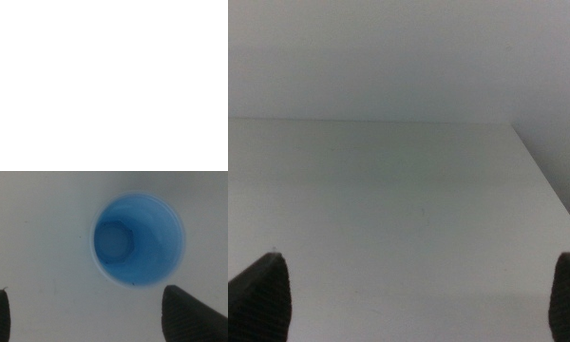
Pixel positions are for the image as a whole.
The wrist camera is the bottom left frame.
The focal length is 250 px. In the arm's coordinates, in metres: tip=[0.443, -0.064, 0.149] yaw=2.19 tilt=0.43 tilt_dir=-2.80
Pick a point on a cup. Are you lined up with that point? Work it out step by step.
Cup: at (138, 239)
Where the gripper would land: (66, 275)
Gap right in the image ≈ 0.073 m
Gap up in the image ≈ 0.034 m
Image right, in the arm's axes = (cos(yaw), sin(yaw)) = (cos(2.19), sin(2.19)) = (-0.580, 0.814)
Image up, in the arm's axes = (-sin(yaw), cos(yaw)) = (-0.814, -0.580)
Move = gap right × image right + gap up × image up = 0.073 × (-0.580, 0.814) + 0.034 × (-0.814, -0.580) = (-0.070, 0.040) m
New position = tip + move = (0.443, -0.064) + (-0.070, 0.040) = (0.373, -0.024) m
Distance to move = √((-0.070)² + 0.040²) = 0.081 m
Lined up (within 0.02 m)? 0.081 ≥ 0.02, so no
